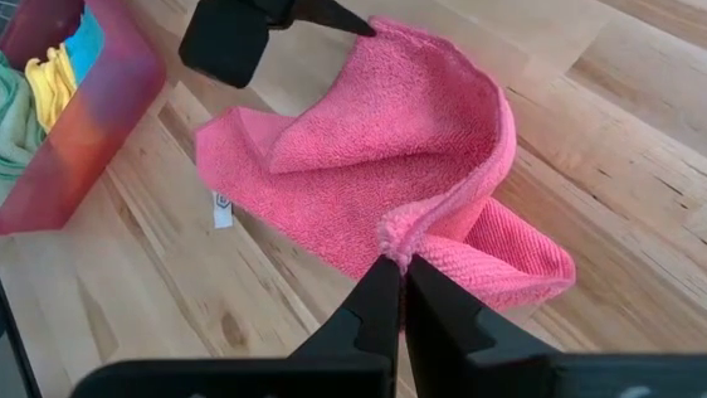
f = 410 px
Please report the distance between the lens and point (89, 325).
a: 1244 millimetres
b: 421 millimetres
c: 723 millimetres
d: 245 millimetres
b
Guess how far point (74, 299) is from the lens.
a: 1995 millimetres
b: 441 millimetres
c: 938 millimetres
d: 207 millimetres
b
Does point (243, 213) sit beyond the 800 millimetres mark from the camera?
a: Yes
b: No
b
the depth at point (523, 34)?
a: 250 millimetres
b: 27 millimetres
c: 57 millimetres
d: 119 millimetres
a
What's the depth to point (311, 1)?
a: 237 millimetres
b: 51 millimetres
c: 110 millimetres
a
